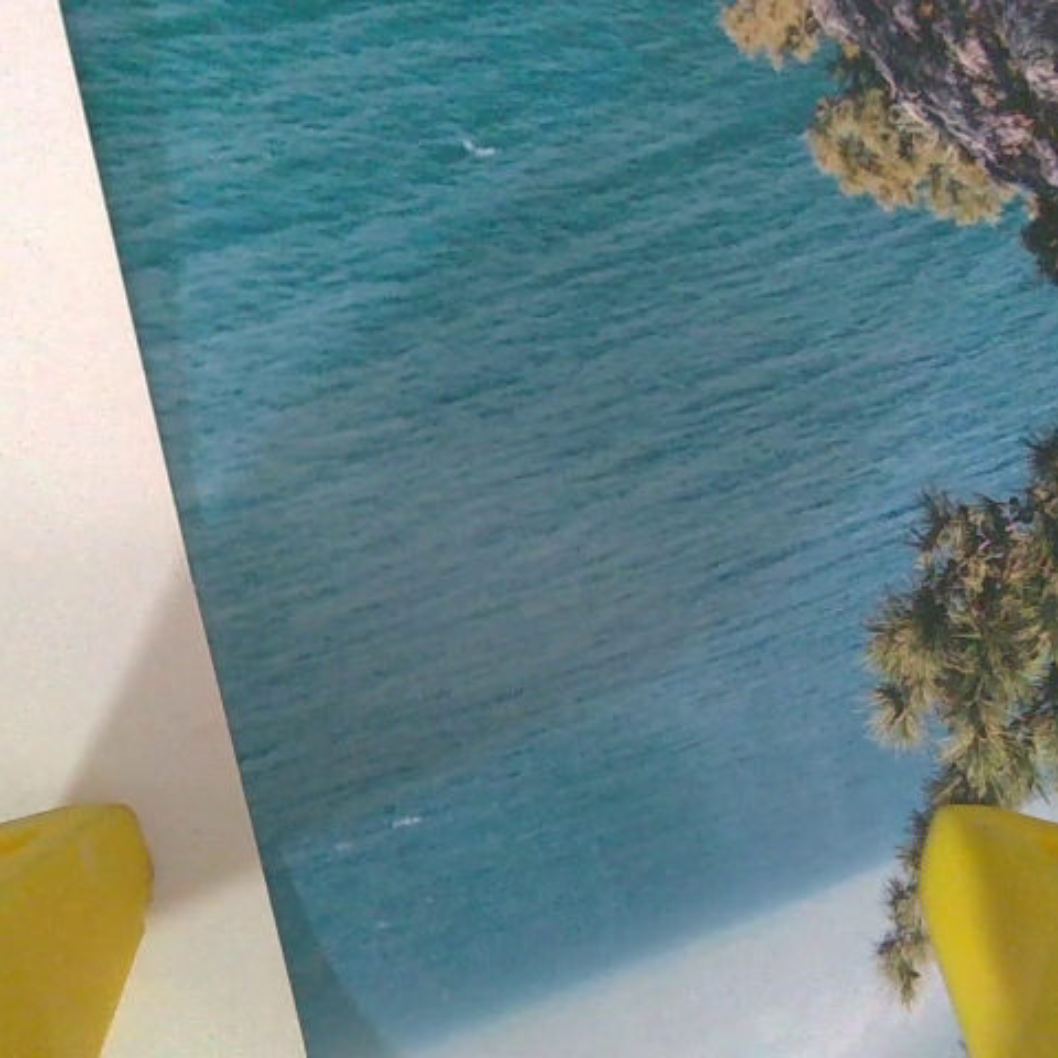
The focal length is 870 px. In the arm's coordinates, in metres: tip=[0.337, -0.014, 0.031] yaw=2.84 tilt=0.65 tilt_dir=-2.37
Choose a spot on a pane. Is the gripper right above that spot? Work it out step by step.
Pane: pixel (563, 406)
Going straight down, the gripper lands at: (487, 824)
Error right in the picture ~ 0.011 m
Error up in the picture ~ 0.054 m
Picture right, in the arm's axes = (cos(yaw), sin(yaw)) = (cos(2.84), sin(2.84)) = (-0.955, 0.297)
Picture up, in the arm's axes = (-sin(yaw), cos(yaw)) = (-0.297, -0.955)
Move = error right * picture right + error up * picture up = 0.011 * (-0.955, 0.297) + 0.054 * (-0.297, -0.955) = (-0.027, -0.048) m
Goal = tip + move = (0.337, -0.014) + (-0.027, -0.048) = (0.310, -0.062) m
Length of the move = sqrt((-0.027)**2 + (-0.048)**2) = 0.055 m
Lined up (within 0.02 m)? 0.055 >= 0.02, so no
